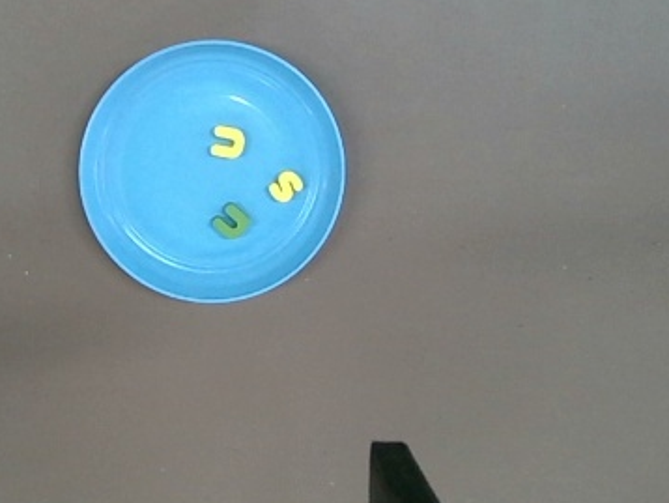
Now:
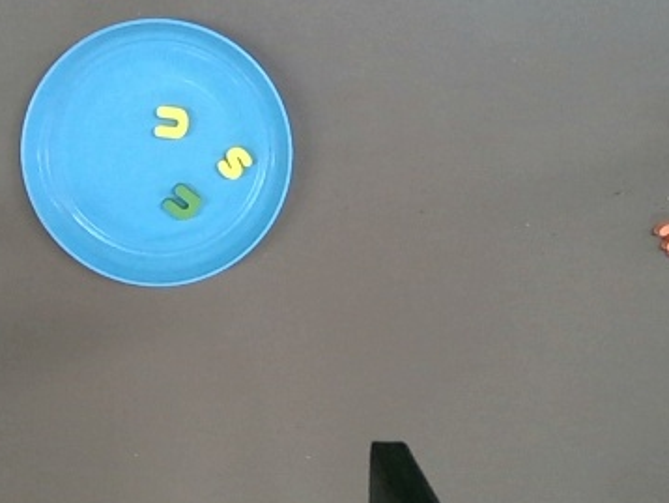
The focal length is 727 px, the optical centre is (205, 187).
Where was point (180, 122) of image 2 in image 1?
[236, 143]
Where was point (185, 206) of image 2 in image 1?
[234, 225]
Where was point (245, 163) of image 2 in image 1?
[296, 187]
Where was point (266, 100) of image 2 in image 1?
[322, 127]
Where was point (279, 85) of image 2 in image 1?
[334, 113]
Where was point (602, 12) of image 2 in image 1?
[651, 66]
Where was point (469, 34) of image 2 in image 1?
[522, 78]
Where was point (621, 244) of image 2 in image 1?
[654, 293]
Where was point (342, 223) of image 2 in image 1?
[385, 253]
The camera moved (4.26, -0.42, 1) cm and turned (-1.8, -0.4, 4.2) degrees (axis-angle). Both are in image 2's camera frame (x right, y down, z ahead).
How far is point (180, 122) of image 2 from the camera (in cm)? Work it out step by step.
Same point in image 1: (236, 143)
Lens distortion: small
Without the rotation = (236, 143) rotated by (1.8, 0.4, -4.2) degrees = (237, 118)
Disparity in x = 237 - 180 = 57 px
Pixels from centre = 237 - 205 = 32 px
Depth = (focal length · move right - pixels from centre · move ahead) / disparity = (727 · 4.26 - 32 · 1) / 57 = (3097.02 - 32) / 57 = 3065.02 / 57 = 53.8 cm
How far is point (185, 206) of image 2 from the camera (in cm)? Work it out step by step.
Same point in image 1: (234, 225)
Lens distortion: small
Without the rotation = (234, 225) rotated by (1.8, 0.4, -4.2) degrees = (241, 200)
Disparity in x = 241 - 185 = 56 px
Pixels from centre = 241 - 205 = 36 px
Depth = (focal length · move right - pixels from centre · move ahead) / disparity = (727 · 4.26 - 36 · 1) / 56 = (3097.02 - 36) / 56 = 3061.02 / 56 = 54.7 cm
